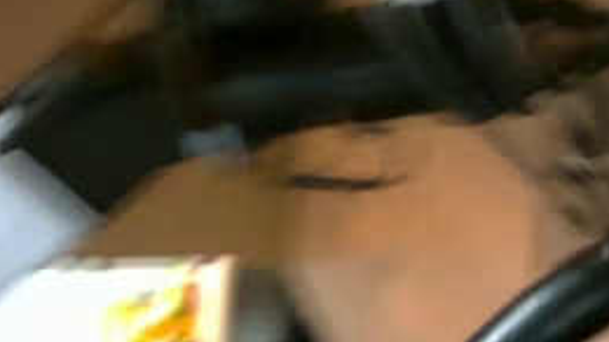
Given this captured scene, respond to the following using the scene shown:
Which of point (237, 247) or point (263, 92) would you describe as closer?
point (263, 92)

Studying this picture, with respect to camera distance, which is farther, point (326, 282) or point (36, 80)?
point (326, 282)

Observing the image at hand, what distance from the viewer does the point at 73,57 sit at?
34.1 cm

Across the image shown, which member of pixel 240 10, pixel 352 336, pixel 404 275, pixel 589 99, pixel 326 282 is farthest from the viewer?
pixel 326 282

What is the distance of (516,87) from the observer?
1.086 feet

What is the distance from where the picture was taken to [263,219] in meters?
0.993

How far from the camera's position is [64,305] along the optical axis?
2.628m

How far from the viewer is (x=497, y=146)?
497 mm

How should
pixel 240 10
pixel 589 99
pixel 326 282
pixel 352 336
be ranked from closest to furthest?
pixel 240 10, pixel 589 99, pixel 352 336, pixel 326 282

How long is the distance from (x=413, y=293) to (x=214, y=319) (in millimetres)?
1697

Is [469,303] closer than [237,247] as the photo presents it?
Yes

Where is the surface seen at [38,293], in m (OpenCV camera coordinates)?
(-0.853, 0.400, 2.597)

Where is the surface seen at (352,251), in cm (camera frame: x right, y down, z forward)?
(5.2, 8.3, 78.5)

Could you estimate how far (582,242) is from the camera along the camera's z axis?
0.407 metres

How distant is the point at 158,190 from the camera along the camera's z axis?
3.119 ft

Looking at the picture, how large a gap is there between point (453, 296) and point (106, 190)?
0.315 metres

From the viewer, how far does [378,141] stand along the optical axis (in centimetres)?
70.9

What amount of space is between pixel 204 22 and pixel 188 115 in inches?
1.62

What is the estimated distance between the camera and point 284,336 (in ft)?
8.687

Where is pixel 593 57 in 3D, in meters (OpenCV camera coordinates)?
(0.138, -0.054, 0.347)

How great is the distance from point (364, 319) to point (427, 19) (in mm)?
488

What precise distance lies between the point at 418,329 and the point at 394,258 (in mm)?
71

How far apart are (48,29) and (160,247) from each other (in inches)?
11.42
